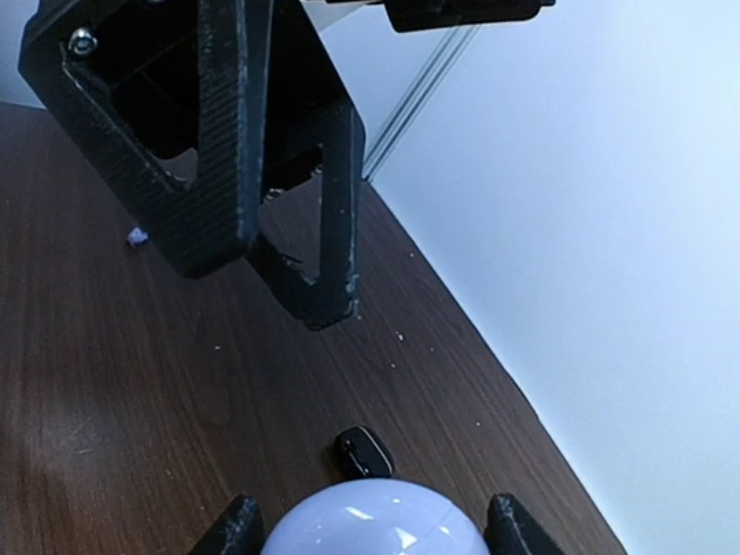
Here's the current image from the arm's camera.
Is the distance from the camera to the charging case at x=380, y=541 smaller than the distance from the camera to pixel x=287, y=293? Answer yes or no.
yes
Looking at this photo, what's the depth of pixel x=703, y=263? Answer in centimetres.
47.9
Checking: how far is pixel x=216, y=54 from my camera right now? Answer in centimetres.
7.5
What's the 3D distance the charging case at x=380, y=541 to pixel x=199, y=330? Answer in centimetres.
34.5
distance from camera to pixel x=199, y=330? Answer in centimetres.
38.5
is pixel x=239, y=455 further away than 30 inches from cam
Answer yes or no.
no
